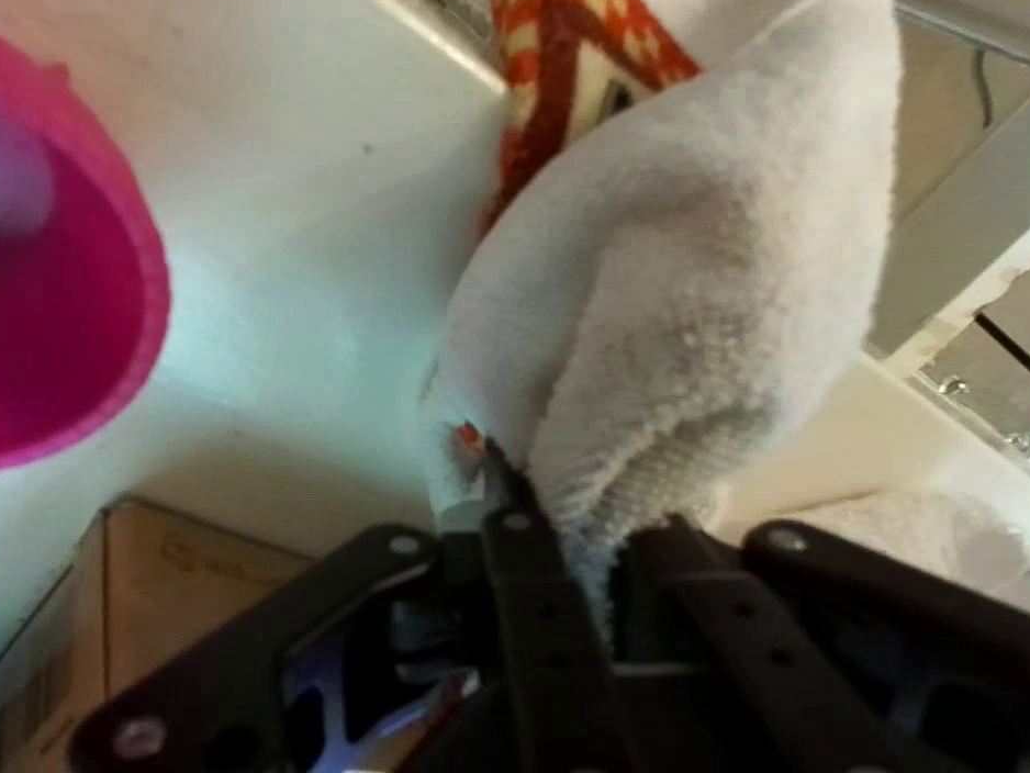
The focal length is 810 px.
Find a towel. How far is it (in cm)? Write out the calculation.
Location: (660, 307)
Opposite edges: (473, 253), (869, 320)
Size in the image = √((869 − 473)² + (320 − 253)²) = 402 px
True size ≈ 6.2 cm
Depth = focal length × true size / size in the image = 810 × 6.2 / 402 = 12.5 cm
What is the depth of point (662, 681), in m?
0.10
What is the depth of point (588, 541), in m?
0.13
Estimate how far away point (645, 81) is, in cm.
13.2
